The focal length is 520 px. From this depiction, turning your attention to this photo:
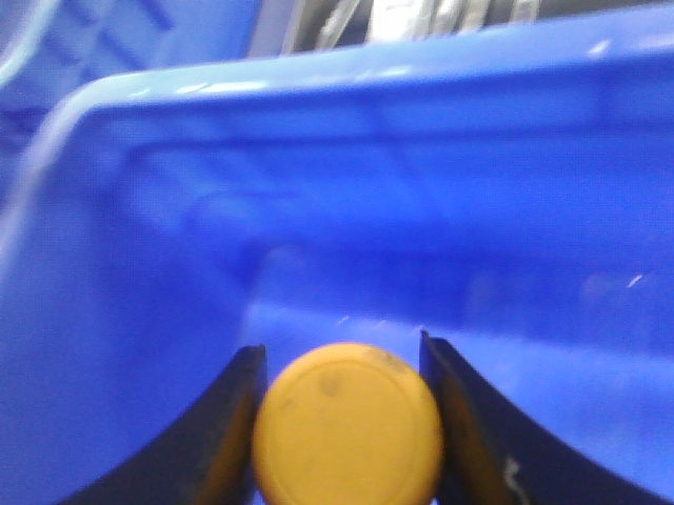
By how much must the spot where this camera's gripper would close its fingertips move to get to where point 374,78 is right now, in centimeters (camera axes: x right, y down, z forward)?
(1.0, -8.4, 5.0)

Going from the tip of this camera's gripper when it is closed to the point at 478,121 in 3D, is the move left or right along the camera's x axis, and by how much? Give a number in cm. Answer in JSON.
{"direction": "right", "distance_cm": 4.6}

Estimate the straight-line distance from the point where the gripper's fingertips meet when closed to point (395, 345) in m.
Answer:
0.184

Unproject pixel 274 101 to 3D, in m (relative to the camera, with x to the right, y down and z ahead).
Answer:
(-0.022, -0.051, 0.189)

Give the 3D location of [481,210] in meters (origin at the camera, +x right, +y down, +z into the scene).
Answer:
(0.068, -0.014, 0.239)

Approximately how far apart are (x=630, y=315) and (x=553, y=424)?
0.065 meters

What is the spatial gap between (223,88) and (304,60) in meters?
0.033

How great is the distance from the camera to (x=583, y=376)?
10.00 inches

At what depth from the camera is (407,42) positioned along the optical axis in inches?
6.51

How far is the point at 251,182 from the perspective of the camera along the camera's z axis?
26.0 centimetres

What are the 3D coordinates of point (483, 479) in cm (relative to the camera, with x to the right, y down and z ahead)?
(2.1, 3.4, 7.4)

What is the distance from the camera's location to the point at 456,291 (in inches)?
11.49

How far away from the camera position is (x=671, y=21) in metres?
0.134

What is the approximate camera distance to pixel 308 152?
0.219 meters

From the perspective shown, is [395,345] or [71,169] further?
[395,345]

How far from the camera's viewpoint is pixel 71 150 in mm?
227

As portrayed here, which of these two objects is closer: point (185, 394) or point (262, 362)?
point (262, 362)

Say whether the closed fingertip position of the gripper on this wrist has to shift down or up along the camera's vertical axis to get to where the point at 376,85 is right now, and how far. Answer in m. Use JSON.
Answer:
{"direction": "up", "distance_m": 0.082}

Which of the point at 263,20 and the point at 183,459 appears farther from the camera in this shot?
the point at 263,20

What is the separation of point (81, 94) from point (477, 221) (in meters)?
0.189

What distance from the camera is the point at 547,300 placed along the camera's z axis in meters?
0.272

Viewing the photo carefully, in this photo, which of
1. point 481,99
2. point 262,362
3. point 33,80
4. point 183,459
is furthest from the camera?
point 33,80

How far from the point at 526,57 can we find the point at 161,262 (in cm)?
20.4

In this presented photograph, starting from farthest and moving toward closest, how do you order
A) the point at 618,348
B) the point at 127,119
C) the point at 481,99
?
the point at 618,348
the point at 127,119
the point at 481,99

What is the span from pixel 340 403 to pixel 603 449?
193 millimetres

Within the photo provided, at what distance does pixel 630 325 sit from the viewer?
0.253 meters
